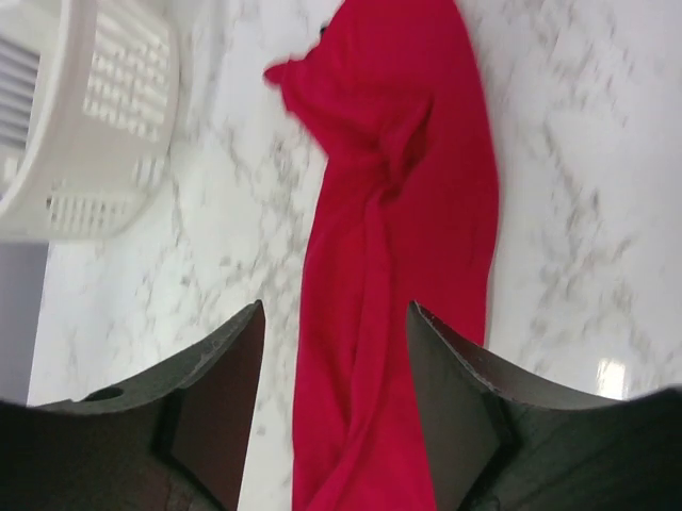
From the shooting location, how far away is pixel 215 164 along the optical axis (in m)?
0.48

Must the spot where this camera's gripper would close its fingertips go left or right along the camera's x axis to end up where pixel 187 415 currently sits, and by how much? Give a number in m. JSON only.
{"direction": "left", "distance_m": 0.026}

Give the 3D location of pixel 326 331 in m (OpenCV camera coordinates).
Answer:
(-0.012, 0.071, 0.394)

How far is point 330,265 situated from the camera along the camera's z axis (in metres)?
0.40

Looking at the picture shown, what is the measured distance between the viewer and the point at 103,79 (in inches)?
16.39

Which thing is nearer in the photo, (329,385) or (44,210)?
(329,385)

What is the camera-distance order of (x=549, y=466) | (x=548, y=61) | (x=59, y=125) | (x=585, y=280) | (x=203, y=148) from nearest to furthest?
1. (x=549, y=466)
2. (x=585, y=280)
3. (x=548, y=61)
4. (x=59, y=125)
5. (x=203, y=148)

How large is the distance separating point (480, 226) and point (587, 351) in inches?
4.88

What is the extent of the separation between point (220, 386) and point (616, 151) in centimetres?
33.9

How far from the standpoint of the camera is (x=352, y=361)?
380 millimetres

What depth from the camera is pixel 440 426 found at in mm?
102

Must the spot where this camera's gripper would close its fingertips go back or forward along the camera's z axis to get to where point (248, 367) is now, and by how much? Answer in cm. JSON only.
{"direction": "back", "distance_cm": 2.6}

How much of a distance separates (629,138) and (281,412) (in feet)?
1.26

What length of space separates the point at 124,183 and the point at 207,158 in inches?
3.94

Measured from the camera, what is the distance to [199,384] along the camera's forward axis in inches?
3.21

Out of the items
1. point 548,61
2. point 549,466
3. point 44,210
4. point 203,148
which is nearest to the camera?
point 549,466

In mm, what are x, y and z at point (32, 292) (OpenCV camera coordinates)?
(-467, 54, 627)

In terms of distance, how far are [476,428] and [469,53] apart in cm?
35.3

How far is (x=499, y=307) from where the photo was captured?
33.8 cm

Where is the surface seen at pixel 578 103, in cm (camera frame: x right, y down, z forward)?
(18.9, -12.1, 32.6)

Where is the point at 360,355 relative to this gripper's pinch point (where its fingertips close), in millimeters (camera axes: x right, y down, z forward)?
(21, 67, 224)

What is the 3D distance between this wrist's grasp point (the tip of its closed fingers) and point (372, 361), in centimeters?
23.5

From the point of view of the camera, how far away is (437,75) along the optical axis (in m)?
0.35

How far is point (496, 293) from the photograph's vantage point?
0.34m

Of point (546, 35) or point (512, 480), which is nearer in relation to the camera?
point (512, 480)

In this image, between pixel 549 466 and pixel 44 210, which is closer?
pixel 549 466

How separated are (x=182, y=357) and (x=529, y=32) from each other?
0.38 meters
